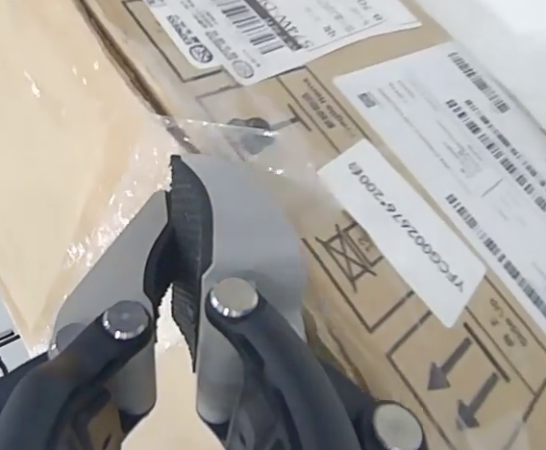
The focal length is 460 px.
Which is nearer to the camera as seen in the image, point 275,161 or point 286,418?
point 286,418

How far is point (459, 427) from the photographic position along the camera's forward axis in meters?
0.115

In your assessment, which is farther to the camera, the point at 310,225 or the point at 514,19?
the point at 514,19

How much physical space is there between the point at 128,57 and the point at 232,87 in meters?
0.030

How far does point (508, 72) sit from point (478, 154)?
6.0 centimetres

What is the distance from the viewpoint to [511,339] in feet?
0.448

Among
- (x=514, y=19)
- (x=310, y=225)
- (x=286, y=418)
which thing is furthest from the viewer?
(x=514, y=19)

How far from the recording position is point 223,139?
0.389 feet

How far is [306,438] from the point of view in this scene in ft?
0.223

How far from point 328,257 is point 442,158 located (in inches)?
2.63

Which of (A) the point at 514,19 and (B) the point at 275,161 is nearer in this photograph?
(B) the point at 275,161

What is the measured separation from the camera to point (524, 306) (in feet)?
0.478

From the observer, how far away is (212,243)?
9.4 centimetres

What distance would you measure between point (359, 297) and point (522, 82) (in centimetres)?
14.4

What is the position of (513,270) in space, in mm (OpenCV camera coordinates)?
(72, 14, 151)

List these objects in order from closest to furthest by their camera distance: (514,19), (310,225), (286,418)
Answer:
1. (286,418)
2. (310,225)
3. (514,19)

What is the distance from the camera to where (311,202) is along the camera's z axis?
0.404ft

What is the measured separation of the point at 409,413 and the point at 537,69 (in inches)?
6.87

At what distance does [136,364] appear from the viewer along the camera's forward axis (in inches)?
3.13

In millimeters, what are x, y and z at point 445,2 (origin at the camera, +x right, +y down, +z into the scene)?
(76, -99, 208)

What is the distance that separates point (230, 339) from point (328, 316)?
0.112 ft

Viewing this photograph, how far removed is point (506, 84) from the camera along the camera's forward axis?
20.7 cm

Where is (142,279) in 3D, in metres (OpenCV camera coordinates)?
(-0.028, 0.011, 0.093)
